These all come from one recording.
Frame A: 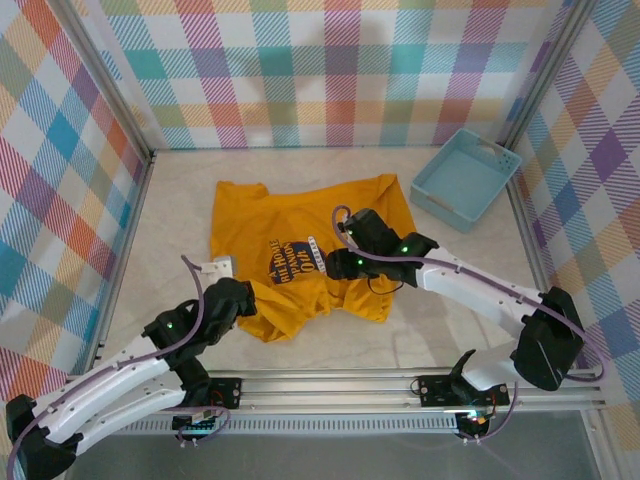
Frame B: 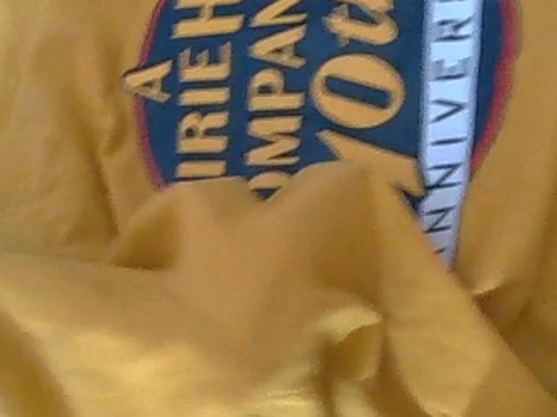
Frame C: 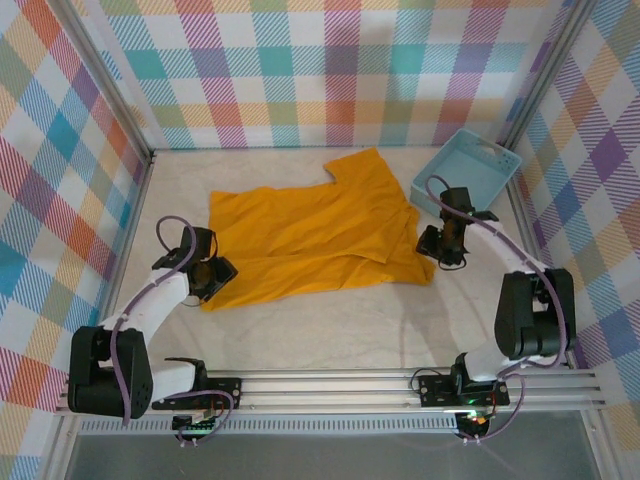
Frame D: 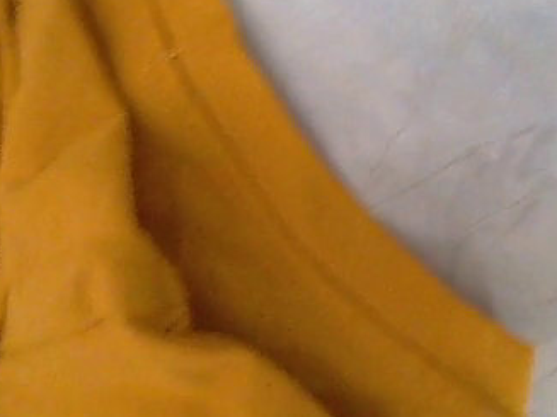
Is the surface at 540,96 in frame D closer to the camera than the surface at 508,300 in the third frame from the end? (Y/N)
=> Y.
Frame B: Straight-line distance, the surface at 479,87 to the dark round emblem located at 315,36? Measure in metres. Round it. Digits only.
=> 0.07
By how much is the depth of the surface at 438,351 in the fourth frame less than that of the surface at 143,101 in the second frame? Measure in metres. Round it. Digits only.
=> 0.15
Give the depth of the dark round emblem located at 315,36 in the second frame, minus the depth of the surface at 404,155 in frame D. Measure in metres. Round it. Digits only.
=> 0.12
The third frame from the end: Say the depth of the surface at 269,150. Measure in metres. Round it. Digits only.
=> 0.27
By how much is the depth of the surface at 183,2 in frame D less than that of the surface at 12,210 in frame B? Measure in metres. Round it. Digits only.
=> 0.14
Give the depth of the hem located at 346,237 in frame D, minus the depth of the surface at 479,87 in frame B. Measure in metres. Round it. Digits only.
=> -0.09
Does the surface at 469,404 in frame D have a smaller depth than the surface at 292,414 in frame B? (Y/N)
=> Y.
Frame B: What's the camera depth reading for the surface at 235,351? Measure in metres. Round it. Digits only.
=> 0.16
